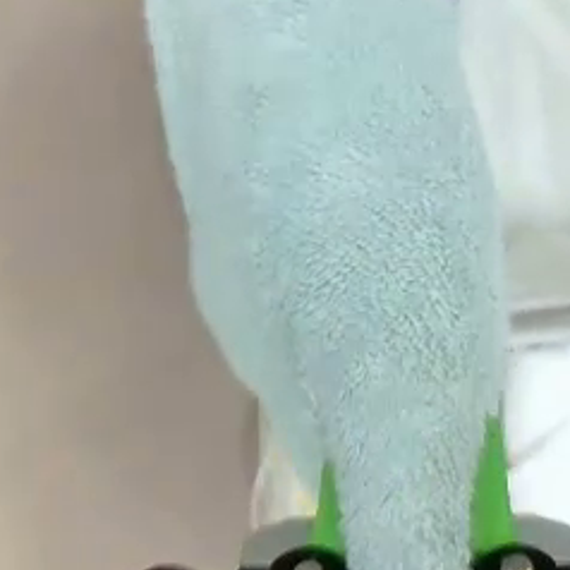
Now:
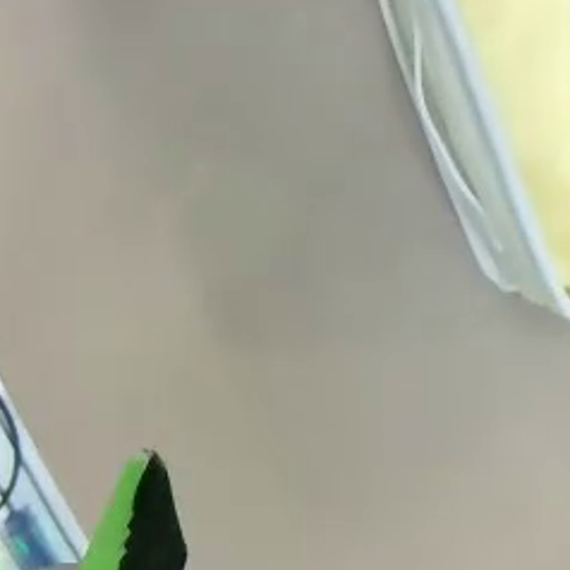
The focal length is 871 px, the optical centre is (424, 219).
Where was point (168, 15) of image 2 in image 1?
[75, 317]
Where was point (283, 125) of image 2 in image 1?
[146, 441]
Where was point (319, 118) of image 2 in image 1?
[178, 445]
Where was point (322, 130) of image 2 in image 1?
[177, 455]
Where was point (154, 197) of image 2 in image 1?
[22, 460]
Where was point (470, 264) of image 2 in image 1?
out of view
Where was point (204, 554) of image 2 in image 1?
out of view
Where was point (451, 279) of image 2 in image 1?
out of view
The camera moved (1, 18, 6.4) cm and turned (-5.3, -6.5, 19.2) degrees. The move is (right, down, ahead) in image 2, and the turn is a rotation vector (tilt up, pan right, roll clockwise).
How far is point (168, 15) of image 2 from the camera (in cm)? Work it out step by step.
Match in image 1: (75, 317)
Lens distortion: too large to triangulate
Depth: about 45.3 cm
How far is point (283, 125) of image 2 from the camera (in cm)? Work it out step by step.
Match in image 1: (146, 441)
Lens distortion: too large to triangulate
Depth: about 47.1 cm
